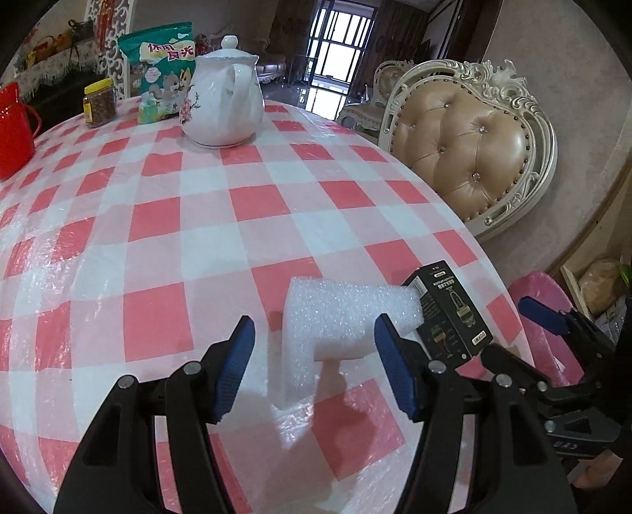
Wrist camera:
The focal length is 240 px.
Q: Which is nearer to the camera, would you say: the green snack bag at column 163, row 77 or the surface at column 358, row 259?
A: The surface at column 358, row 259.
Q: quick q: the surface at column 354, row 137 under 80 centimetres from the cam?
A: Yes.
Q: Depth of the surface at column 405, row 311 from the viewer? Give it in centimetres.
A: 13.6 centimetres.
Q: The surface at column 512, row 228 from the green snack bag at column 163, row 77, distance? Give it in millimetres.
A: 847 millimetres.
